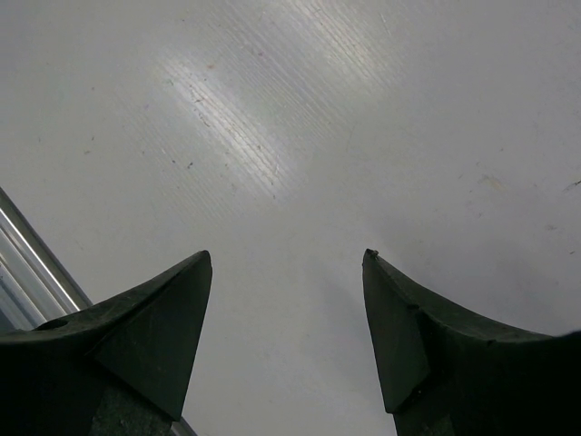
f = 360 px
How far off is the surface at (x=423, y=420) from whoever took this picture?
(a) 0.037 m (b) 0.054 m (c) 0.114 m (d) 0.078 m
(d)
Can you see whether the surface at (x=69, y=417) or the surface at (x=481, y=72) is farther from the camera?
(a) the surface at (x=69, y=417) (b) the surface at (x=481, y=72)
(b)
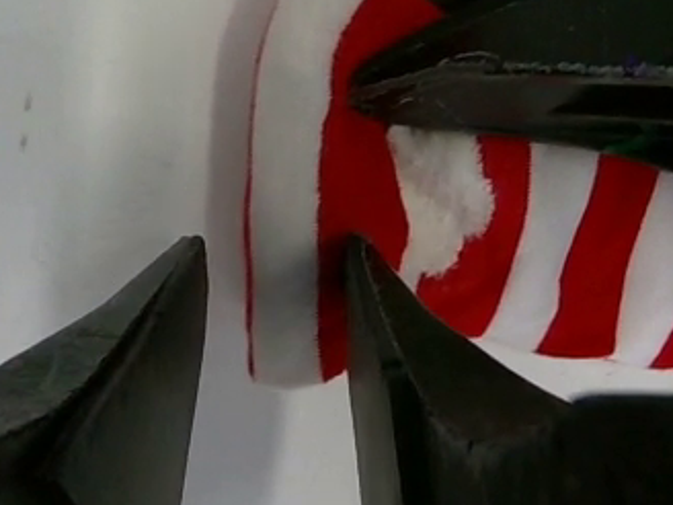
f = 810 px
How far off is the surface at (x=360, y=311) from whoever took this picture?
(a) 0.433 m (b) 0.812 m (c) 0.123 m (d) 0.230 m
(c)
Can you see whether the surface at (x=382, y=442) or the surface at (x=366, y=87) is farther from the camera?
(a) the surface at (x=382, y=442) (b) the surface at (x=366, y=87)
(b)
